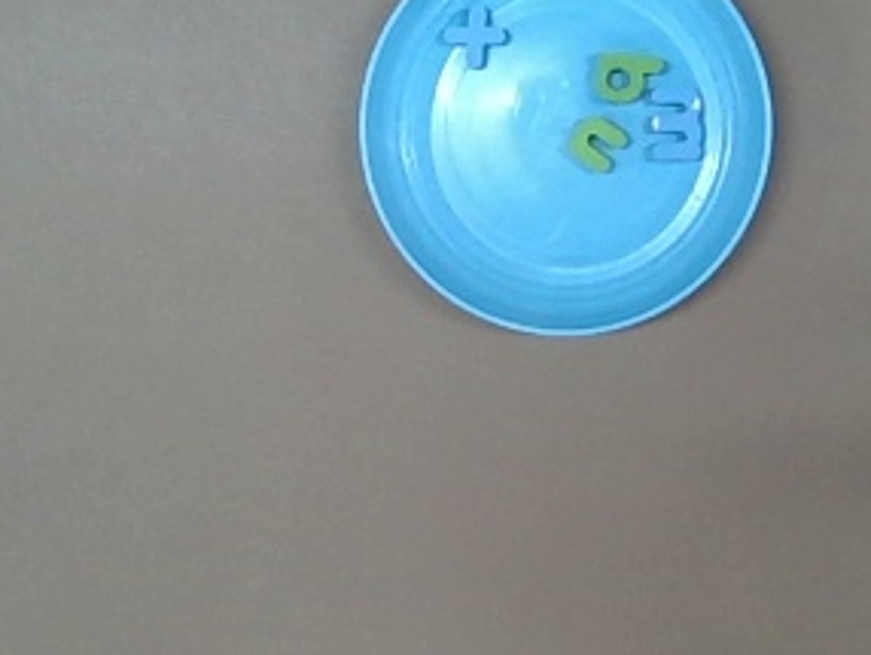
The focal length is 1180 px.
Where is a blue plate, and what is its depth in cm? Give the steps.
Position in the image: (564, 114)
Edge pixels: (360, 126), (772, 126)
Size in the image = 772 - 360 = 412 px
True size ≈ 19.9 cm
Depth = focal length × true size / size in the image = 1180 × 19.9 / 412 = 57.0 cm
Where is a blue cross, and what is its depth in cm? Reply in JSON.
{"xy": [476, 38], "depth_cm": 58.0}
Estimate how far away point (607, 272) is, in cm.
59.2
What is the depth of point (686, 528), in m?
0.624
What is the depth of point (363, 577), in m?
0.638
